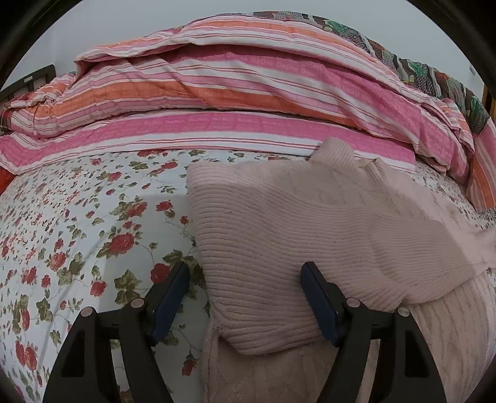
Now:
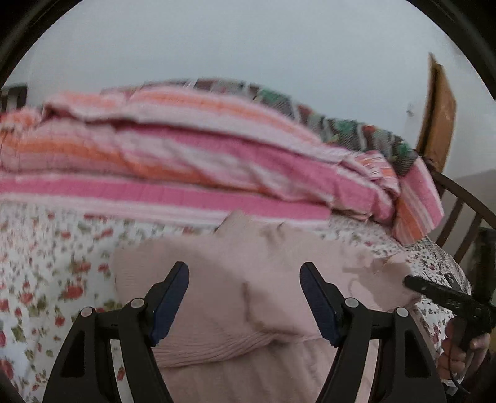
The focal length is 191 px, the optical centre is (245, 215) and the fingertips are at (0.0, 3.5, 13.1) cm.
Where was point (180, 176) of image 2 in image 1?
[256, 102]
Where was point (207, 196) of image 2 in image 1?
[291, 124]
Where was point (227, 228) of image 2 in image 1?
[323, 155]
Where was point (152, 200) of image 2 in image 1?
[225, 128]
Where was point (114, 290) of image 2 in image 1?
[182, 235]
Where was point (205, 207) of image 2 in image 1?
[291, 134]
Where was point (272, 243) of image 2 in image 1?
[372, 177]
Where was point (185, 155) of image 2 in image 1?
[261, 77]
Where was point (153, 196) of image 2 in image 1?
[226, 124]
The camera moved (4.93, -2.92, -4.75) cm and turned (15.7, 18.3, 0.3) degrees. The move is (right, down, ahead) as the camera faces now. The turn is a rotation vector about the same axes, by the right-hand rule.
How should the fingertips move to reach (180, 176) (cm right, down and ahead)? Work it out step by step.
Same point in image 1: (256, 102)
Lens distortion: too large to triangulate
Depth ≈ 34.5 cm
Right of the camera ≈ -12.3 cm
Down from the camera ≈ -7.5 cm
From the fingertips = (right, down, depth) − fingertips = (-12.3, -7.5, 34.5) − (0.0, 3.5, 13.1) = (-12.3, -11.0, 21.4) cm
Between the fingers? no
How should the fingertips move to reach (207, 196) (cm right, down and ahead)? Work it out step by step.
Same point in image 1: (291, 124)
Lens distortion: too large to triangulate
Depth ≈ 36.3 cm
Right of the camera = (x − centre x) × depth ÷ focal length = (207 − 245) × 36.3 ÷ 191 = -7.2 cm
Down from the camera = (y − centre y) × depth ÷ focal length = (196 − 215) × 36.3 ÷ 191 = -3.6 cm
From the fingertips = (right, down, depth) − fingertips = (-7.2, -3.6, 36.3) − (0.0, 3.5, 13.1) = (-7.2, -7.1, 23.2) cm
Between the fingers? no
